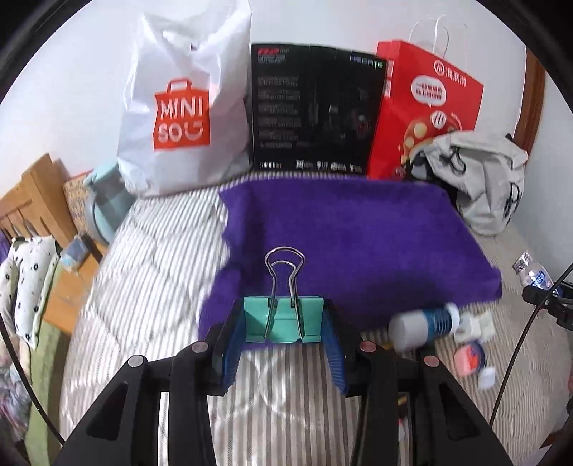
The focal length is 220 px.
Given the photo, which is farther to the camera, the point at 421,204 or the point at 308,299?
the point at 421,204

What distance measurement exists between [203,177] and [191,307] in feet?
0.686

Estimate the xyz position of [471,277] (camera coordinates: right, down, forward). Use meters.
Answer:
(0.265, 0.041, 0.224)

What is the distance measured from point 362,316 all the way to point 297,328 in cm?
12.1

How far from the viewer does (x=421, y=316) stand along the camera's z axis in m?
0.167

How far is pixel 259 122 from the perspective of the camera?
311 mm

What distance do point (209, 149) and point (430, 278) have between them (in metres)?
0.347

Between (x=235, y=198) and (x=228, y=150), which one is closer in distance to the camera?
(x=235, y=198)

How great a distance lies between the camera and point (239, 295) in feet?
0.589

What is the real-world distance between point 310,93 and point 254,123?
0.334ft

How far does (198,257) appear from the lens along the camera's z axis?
25.6 cm

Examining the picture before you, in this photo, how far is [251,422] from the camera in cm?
13.9

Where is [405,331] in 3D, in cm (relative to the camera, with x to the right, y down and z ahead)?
(10.6, 7.2, 16.0)

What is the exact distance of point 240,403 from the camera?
150 millimetres

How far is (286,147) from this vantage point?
34.6 centimetres

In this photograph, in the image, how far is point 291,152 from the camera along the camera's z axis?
354mm

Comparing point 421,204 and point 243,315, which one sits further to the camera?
point 421,204

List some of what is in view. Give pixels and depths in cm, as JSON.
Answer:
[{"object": "black box", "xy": [315, 108], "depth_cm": 29.2}, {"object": "striped bed", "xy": [150, 251], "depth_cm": 26.0}, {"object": "teal binder clip", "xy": [284, 319], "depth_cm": 10.7}, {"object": "purple towel", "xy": [344, 229], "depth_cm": 28.0}, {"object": "red paper bag", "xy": [426, 104], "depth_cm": 24.7}, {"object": "white shopping bag", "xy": [179, 108], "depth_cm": 22.2}]
